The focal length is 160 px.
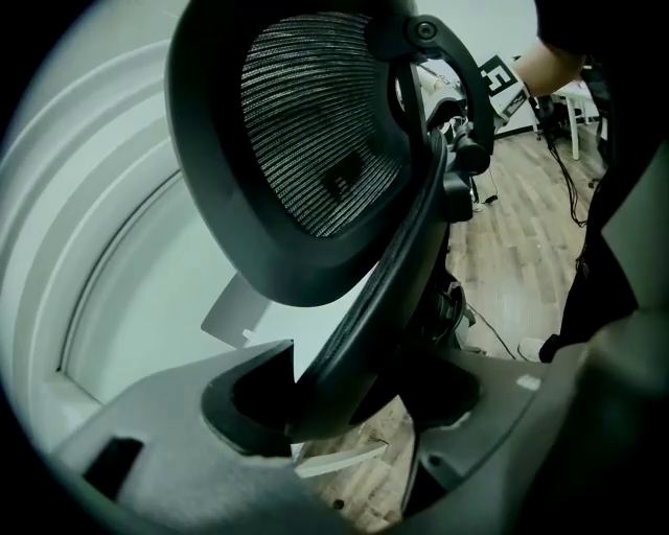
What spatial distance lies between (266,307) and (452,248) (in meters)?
1.40

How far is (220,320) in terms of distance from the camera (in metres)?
0.61

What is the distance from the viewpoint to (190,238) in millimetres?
762

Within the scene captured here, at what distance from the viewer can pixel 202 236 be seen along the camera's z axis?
0.81m

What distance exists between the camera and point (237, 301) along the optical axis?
2.240 ft

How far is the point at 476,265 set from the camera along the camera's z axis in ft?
2.97

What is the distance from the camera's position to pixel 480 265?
882 millimetres

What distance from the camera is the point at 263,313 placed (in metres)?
0.77

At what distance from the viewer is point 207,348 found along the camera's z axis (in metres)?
0.58

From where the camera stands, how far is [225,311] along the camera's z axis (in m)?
0.64

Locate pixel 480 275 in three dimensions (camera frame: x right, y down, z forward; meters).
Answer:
(0.970, 0.064, 0.851)

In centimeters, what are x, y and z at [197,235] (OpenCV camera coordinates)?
(-87.4, -19.0, 78.9)

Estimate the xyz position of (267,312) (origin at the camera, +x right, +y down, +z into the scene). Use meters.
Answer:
(-0.365, 0.247, 0.769)
